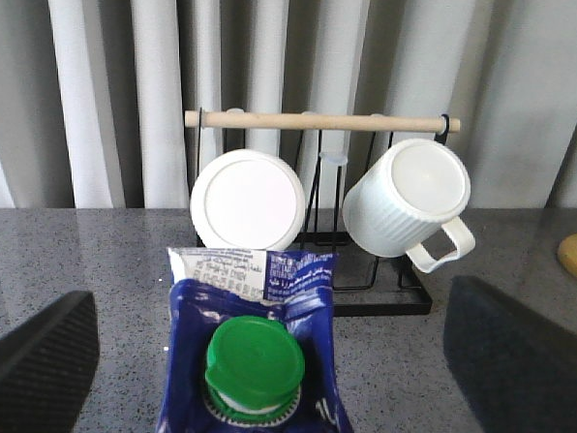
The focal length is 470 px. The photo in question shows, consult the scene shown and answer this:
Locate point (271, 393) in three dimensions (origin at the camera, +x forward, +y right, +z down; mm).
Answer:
(137, -5, 50)

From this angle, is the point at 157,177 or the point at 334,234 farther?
the point at 157,177

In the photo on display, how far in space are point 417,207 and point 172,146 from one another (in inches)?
12.04

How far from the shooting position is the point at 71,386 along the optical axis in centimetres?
8.4

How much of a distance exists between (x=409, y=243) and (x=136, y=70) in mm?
336

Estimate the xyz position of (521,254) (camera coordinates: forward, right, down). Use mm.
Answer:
(594, 286, 46)

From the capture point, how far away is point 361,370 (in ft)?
1.301

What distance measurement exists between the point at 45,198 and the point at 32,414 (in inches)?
23.05

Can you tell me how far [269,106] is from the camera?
1.649 ft

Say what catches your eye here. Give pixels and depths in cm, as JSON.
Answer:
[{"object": "green cap", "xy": [254, 356], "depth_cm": 14.6}]

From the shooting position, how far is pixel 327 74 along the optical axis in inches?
19.68

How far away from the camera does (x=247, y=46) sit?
1.599 ft

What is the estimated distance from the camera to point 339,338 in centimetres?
42.6

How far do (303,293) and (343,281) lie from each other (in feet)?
1.060

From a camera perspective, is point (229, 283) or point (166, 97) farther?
point (166, 97)

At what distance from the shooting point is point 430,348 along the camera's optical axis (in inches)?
16.71

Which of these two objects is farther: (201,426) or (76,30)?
(76,30)

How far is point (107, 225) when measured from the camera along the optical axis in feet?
1.835
